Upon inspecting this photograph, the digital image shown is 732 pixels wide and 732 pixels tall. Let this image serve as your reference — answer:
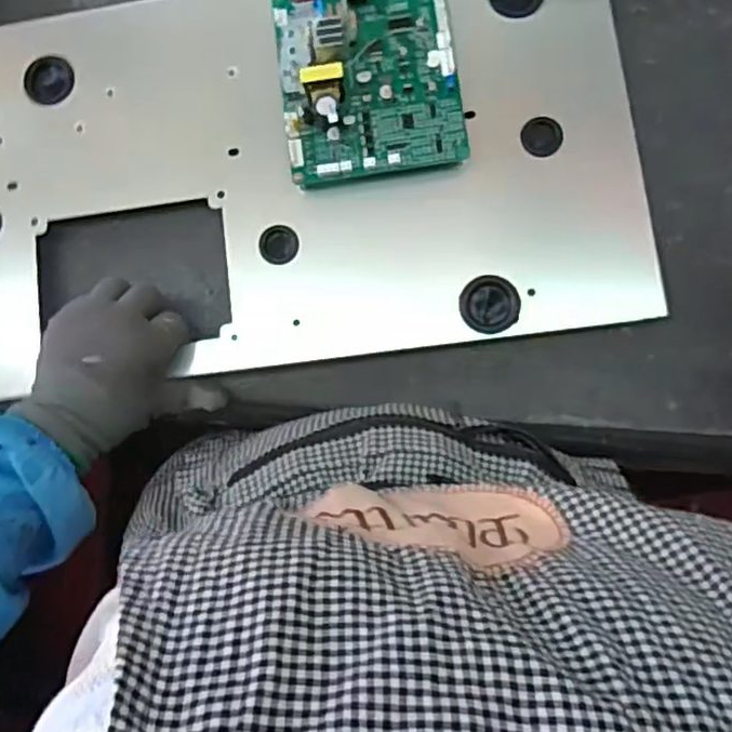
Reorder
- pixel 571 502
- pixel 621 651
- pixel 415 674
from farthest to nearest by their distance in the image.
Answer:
1. pixel 571 502
2. pixel 621 651
3. pixel 415 674

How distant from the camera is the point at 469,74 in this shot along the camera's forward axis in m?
0.533

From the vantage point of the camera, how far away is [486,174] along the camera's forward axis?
52.7 cm

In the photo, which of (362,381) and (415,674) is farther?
(362,381)

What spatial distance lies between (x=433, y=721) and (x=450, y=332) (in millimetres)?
348

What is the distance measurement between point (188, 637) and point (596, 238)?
41.3cm

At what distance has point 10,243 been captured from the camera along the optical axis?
0.545 meters

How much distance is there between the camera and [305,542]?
0.249 metres

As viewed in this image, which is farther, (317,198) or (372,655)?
(317,198)

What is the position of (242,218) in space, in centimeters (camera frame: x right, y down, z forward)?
(-9.5, -11.4, 52.6)

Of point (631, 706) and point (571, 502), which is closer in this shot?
point (631, 706)

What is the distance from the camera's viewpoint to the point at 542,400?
1.749 ft

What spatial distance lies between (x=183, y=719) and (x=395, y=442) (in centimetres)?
22.9

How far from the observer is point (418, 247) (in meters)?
0.531

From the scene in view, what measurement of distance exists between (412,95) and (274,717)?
0.428 metres

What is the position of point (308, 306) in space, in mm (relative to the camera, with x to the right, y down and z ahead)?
(-44, -46, 527)

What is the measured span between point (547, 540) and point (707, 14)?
46.4cm

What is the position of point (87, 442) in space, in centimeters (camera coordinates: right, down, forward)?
(-18.6, 5.0, 46.3)

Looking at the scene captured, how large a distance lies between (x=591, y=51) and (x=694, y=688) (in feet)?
1.490

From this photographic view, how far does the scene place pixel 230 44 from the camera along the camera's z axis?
0.532m

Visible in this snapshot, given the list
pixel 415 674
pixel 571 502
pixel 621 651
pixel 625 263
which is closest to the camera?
pixel 415 674

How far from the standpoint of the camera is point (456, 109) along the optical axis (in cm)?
50.4

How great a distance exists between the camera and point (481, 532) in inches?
12.12
